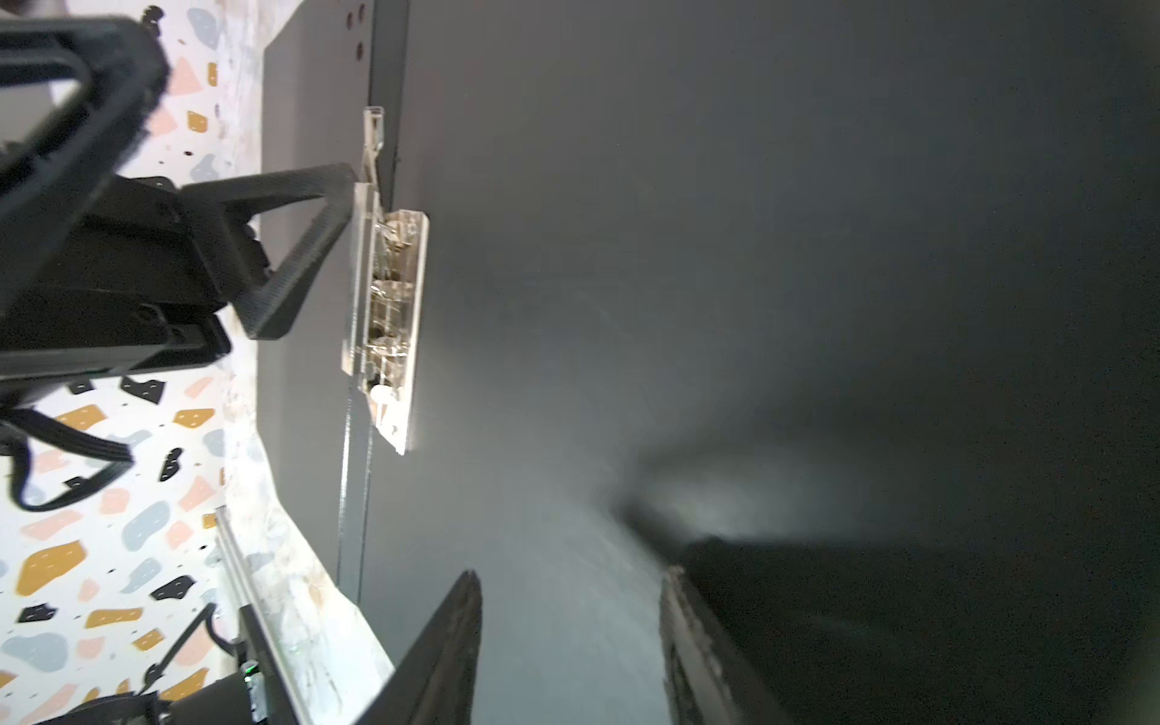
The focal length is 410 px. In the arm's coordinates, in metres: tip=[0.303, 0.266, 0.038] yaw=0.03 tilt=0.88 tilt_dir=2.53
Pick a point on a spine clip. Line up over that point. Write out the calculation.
Spine clip: pixel (388, 315)
Going straight down, the gripper lands at: (615, 562)
Offset right in the image ≈ -0.124 m
Offset up in the image ≈ 0.071 m
Image right, in the arm's axes = (cos(yaw), sin(yaw)) = (cos(0.03), sin(0.03)) = (1.000, 0.030)
Image up, in the arm's axes = (-sin(yaw), cos(yaw)) = (-0.030, 1.000)
Move = offset right · image right + offset up · image up = -0.124 · (1.000, 0.030) + 0.071 · (-0.030, 1.000) = (-0.126, 0.067) m
Goal = tip + move = (0.303, 0.266) + (-0.126, 0.067) = (0.177, 0.333) m
Length of the move = √((-0.126)² + 0.067²) = 0.143 m
Lined up before the move (within 0.02 m)? 0.143 ≥ 0.02, so no
